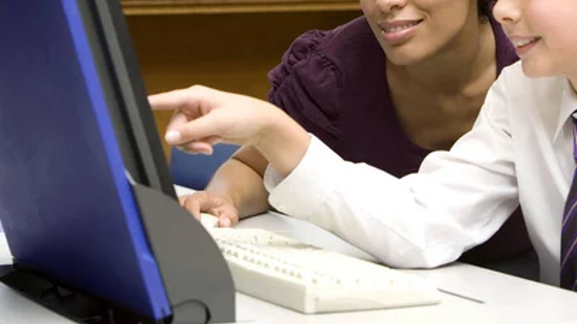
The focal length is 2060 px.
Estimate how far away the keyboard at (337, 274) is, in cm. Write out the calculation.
Opposite edges: (207, 228), (440, 300)
Real size ≈ 19.8 cm
Size in the image = √((440 − 207)² + (300 − 228)²) = 244 px
Depth = focal length × real size / size in the image = 2060 × 19.8 / 244 = 167.2 cm
